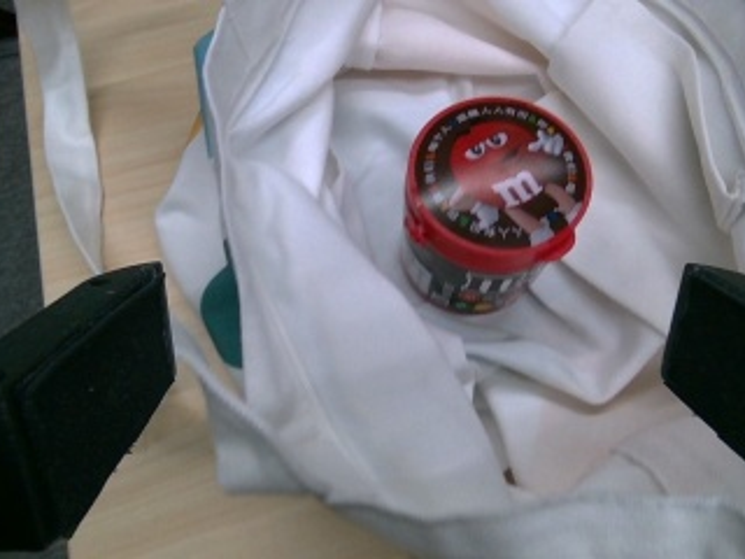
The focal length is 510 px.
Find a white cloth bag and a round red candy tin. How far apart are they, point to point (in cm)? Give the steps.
White cloth bag: at (403, 401), depth ≈ 16.4 cm
Round red candy tin: at (499, 168), depth ≈ 17.3 cm
Gap in the image plane ≈ 8.4 cm
Depth gap = 17.3 - 16.4 = 0.9 cm
Straight-line distance = √(gap in the image plane² + depth gap²) = √(8.4² + 0.9²) = 8.4 cm
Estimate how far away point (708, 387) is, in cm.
8.3
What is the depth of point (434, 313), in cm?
21.9
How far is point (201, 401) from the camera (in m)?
0.23
